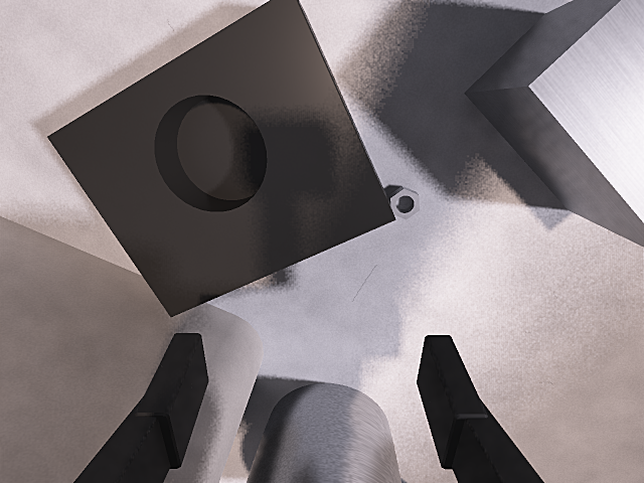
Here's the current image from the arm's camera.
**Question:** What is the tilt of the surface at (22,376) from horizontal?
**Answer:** 90 deg.

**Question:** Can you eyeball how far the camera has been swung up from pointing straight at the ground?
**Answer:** 20 deg.

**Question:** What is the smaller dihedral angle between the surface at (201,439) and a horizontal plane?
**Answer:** 90 deg.

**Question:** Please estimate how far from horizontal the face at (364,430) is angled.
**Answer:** 87 deg.

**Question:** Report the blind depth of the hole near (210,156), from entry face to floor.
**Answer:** 2 cm.

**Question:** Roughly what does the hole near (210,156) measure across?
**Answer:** 4 cm.

